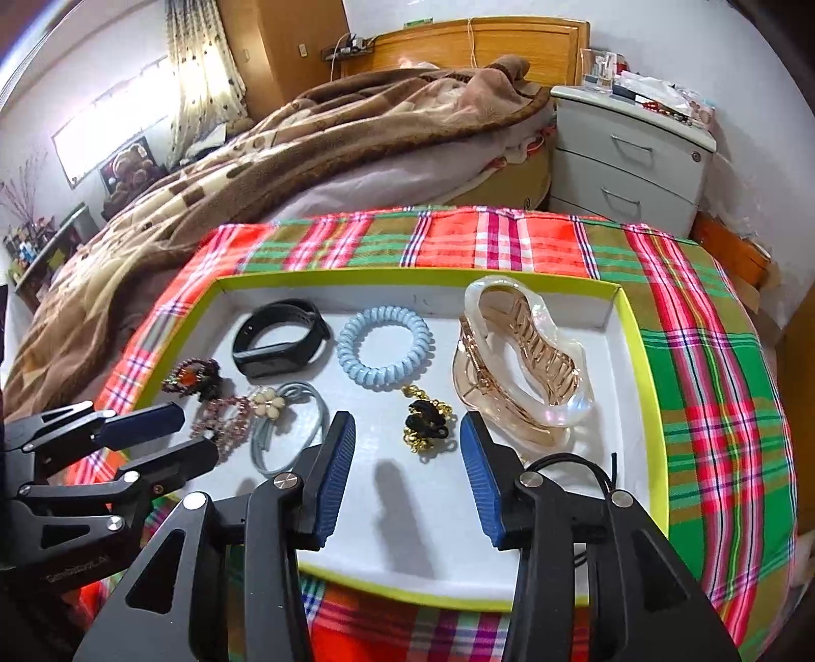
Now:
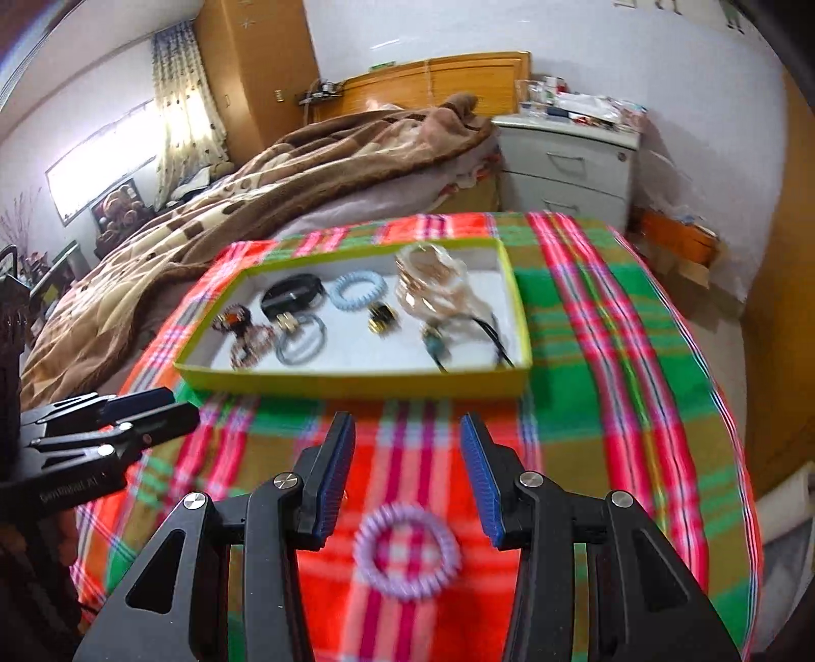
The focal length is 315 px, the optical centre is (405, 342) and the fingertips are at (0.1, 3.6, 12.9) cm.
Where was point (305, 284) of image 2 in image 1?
[300, 321]
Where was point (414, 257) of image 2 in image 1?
[486, 299]
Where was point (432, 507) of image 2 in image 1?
out of view
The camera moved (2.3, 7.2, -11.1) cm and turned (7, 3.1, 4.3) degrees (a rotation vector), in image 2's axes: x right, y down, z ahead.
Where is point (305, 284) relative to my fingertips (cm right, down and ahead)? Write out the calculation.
In image 1: (300, 321)
Lens distortion: small
Corrected for the turn = (300, 321) rotated by (-7, -3.1, -4.3) degrees = (281, 368)
Disparity in y = 368 - 284 = 84 px
Pixels from centre = 368 - 342 = 26 px
Depth = (focal length · move down - pixels from centre · move ahead) / disparity = (315 · 7.2 - 26 · (-11.1)) / 84 = (2268 - (-288.6)) / 84 = 2556.6 / 84 = 30.4 cm
Right of the camera ≈ -10.2 cm
Down from the camera ≈ -5.9 cm
From the fingertips = (right, down, depth) - fingertips = (-10.2, -5.9, 30.4) - (0.1, 3.6, 12.9) = (-10.3, -9.5, 17.5) cm
Between the fingers? no
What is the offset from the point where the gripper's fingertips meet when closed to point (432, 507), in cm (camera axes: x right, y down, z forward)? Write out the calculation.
In image 1: out of view, so can't triangulate
Depth ≈ 14.9 cm
Right of the camera ≈ 1.4 cm
Down from the camera ≈ 8.8 cm
From the fingertips = (right, down, depth) - fingertips = (1.4, 8.8, 14.9) - (0.1, 3.6, 12.9) = (1.3, 5.2, 2.0) cm
Between the fingers? no
